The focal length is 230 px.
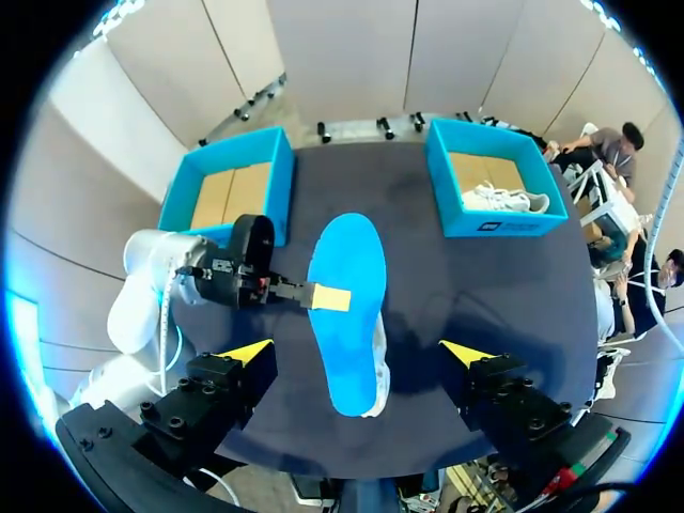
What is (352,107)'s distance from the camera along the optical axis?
1427 mm

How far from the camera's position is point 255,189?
0.605 metres

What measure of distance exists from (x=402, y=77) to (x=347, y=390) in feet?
5.636

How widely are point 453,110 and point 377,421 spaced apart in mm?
2198

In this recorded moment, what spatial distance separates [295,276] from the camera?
538mm

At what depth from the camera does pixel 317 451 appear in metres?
0.416

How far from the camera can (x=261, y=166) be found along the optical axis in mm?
627

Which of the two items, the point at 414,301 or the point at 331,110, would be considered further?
the point at 331,110

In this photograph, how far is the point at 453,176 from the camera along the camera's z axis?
438 mm

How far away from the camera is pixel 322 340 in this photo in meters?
0.238

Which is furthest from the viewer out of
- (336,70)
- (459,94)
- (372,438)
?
(459,94)

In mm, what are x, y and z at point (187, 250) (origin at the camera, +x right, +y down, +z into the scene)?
(-206, -15, 217)

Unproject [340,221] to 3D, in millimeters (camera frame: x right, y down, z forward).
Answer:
(-20, -49, 267)

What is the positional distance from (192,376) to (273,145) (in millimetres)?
656

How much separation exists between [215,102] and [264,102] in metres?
0.598

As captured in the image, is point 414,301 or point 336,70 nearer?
point 414,301

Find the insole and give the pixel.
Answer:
(347, 268)

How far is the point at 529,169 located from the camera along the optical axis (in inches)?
21.06
